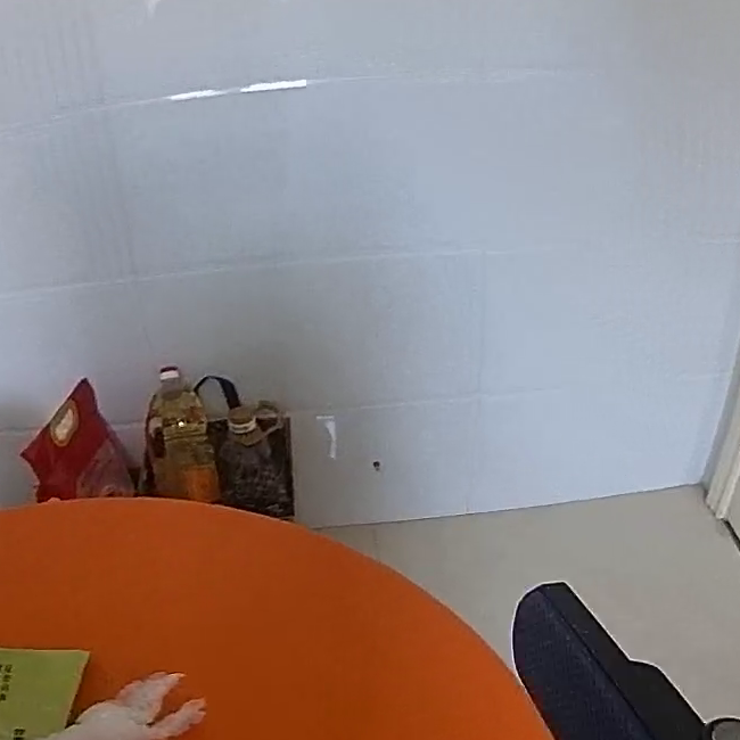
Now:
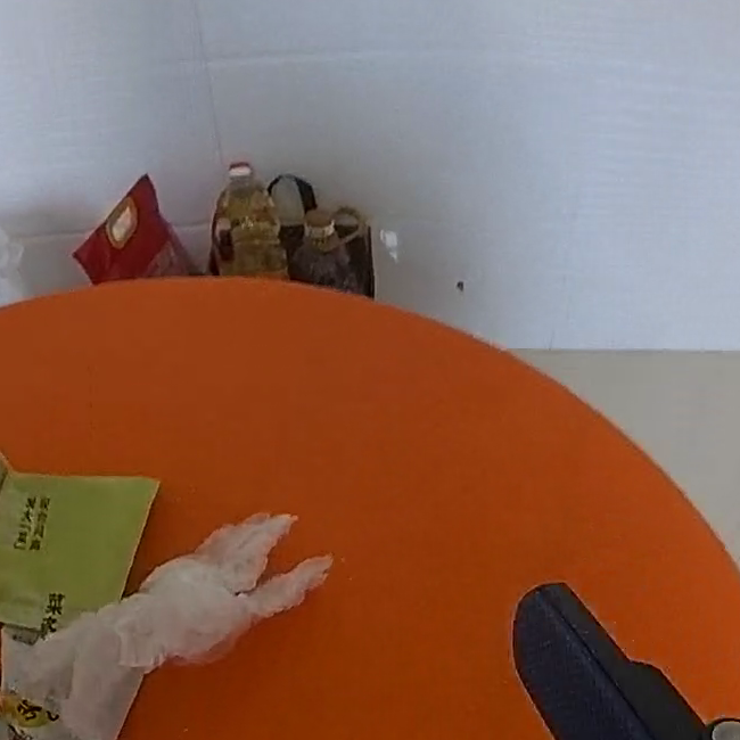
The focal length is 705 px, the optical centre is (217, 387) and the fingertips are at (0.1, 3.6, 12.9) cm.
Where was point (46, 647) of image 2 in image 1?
out of view
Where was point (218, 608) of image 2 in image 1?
[128, 734]
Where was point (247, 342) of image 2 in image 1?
[155, 551]
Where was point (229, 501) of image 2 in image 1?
[139, 665]
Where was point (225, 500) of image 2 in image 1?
[137, 664]
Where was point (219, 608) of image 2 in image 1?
[128, 733]
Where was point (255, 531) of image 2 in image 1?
[155, 684]
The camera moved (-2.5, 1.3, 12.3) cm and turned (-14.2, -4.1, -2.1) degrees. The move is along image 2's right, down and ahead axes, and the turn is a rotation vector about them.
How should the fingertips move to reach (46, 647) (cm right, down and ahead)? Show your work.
In image 1: out of view, so can't triangulate
Depth ≈ 23.1 cm
Right of the camera ≈ -6.0 cm
Down from the camera ≈ 9.2 cm
Offset = (right, down, depth) - fingertips = (-6.0, 9.2, 23.1) - (0.1, 3.6, 12.9) = (-6.1, 5.6, 10.2) cm
Is that point where the fingertips would close? no
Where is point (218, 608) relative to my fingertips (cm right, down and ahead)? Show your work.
In image 1: (128, 734)
Lens distortion: too large to triangulate
Depth ≈ 23.6 cm
Right of the camera ≈ 0.1 cm
Down from the camera ≈ 7.7 cm
Offset = (right, down, depth) - fingertips = (0.1, 7.7, 23.6) - (0.1, 3.6, 12.9) = (0.0, 4.1, 10.7) cm
Is that point where the fingertips would close? no
